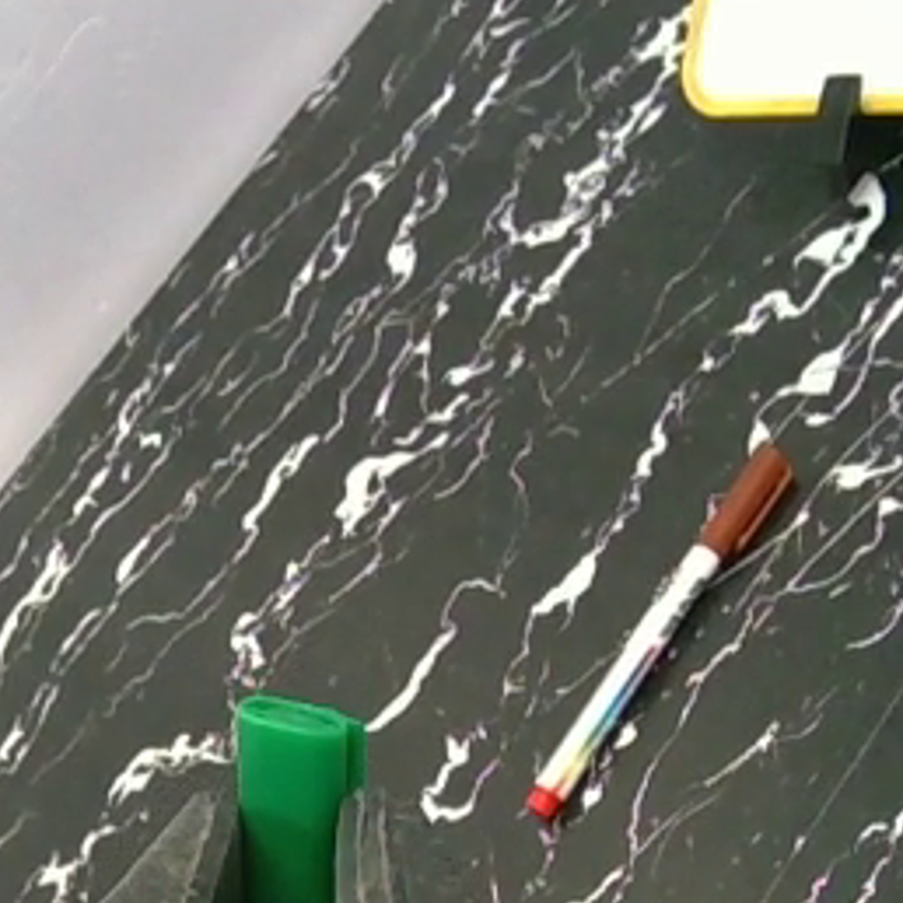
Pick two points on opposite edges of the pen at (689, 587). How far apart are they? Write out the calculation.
Physical span ≈ 13.9 cm
Edge pixels: (534, 814), (780, 456)
Apparent span = √((780 − 534)² + (814 − 456)²) = 434 px
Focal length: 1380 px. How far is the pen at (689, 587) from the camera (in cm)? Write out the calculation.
Depth = focal length × physical span / apparent span = 1380 × 13.9 / 434 = 44.2 cm
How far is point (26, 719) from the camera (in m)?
0.62
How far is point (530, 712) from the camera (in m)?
0.46
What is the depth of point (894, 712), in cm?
38.3
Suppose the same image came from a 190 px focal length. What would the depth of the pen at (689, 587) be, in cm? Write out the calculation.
Depth = focal length × physical span / apparent span = 190 × 13.9 / 434 = 6.1 cm
